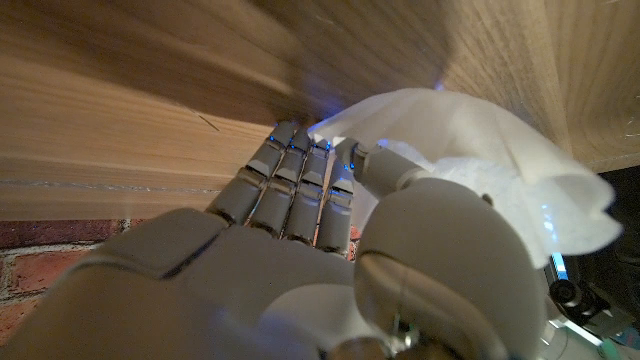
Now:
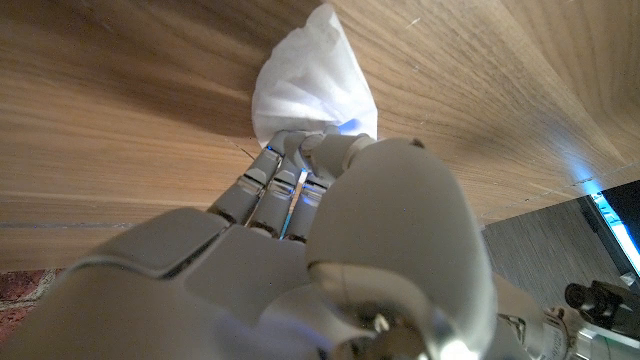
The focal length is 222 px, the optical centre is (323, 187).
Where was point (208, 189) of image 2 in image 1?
[156, 155]
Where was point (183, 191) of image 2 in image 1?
[123, 154]
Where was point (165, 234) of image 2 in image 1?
on the gripper
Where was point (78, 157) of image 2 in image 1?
out of view
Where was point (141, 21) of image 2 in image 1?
out of view
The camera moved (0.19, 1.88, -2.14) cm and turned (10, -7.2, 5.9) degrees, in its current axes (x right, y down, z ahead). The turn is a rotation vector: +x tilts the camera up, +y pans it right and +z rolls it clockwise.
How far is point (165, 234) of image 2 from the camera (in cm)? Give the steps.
Match in image 1: it moves with the camera, so can't triangulate
Depth by eye ≈ 6.1 cm
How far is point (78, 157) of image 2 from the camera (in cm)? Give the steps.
Match in image 1: out of view, so can't triangulate
Depth by eye ≈ 14.8 cm
